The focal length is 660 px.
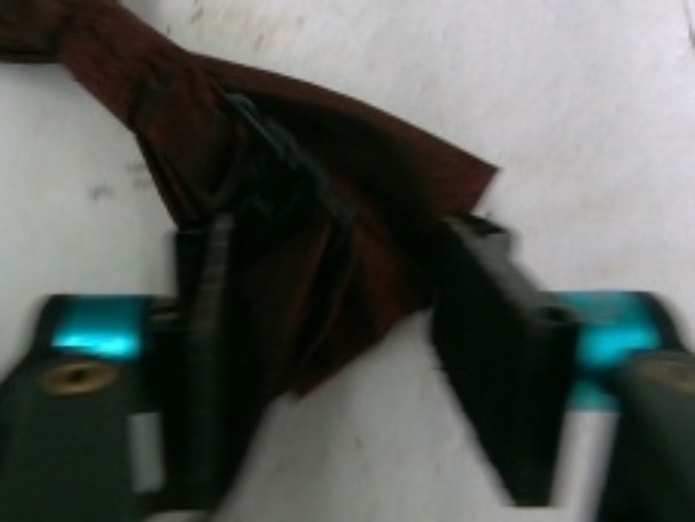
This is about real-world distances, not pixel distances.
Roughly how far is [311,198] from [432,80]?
0.135 ft

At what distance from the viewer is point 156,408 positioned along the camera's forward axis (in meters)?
0.071

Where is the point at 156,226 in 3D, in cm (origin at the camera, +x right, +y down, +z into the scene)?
(-3.2, -0.6, 10.7)

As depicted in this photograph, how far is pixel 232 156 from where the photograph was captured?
0.306 ft

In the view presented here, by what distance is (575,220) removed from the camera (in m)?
0.121

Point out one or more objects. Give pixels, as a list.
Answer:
- dark red fabric bow tie [232,138]

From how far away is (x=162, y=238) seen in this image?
0.352ft

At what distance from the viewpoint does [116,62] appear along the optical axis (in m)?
0.093

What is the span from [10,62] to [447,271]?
8.3cm

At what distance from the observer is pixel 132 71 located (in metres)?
0.093

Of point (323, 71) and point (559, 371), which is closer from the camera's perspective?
point (559, 371)

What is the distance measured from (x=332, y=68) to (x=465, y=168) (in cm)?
3.0

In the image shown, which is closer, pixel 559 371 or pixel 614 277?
pixel 559 371

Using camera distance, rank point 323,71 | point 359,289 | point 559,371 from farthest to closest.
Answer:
point 323,71
point 359,289
point 559,371

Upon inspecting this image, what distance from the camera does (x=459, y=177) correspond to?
10.3 cm

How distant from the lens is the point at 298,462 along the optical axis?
11.0 cm

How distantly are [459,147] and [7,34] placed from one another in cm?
7.8

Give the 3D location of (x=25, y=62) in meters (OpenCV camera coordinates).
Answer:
(-0.056, -0.035, 0.108)
